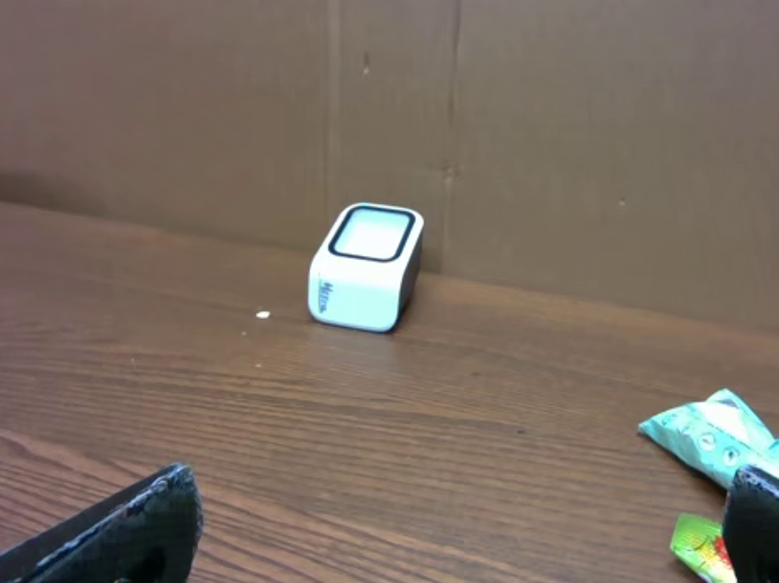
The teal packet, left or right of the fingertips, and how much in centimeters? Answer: Looks like 16.6 centimetres right.
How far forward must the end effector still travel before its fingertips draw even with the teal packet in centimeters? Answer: 21.9 centimetres more.
